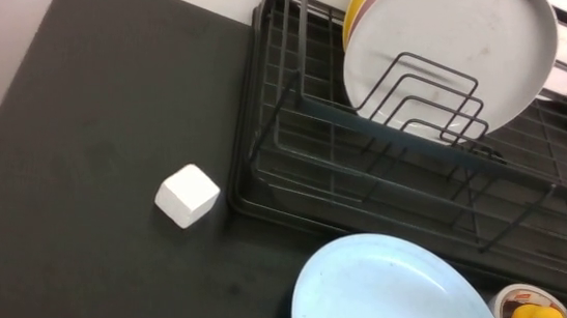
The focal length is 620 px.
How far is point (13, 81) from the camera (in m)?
0.537
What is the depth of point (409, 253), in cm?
55.5
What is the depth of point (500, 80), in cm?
60.1
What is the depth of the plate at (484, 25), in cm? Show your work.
Actual size ≈ 18.8 cm
Edges: (345, 55), (555, 55)
Size in pixels = 555 − 345 = 210 px
Depth = focal length × actual size ÷ size in pixels = 620 × 18.8 ÷ 210 = 55.5 cm
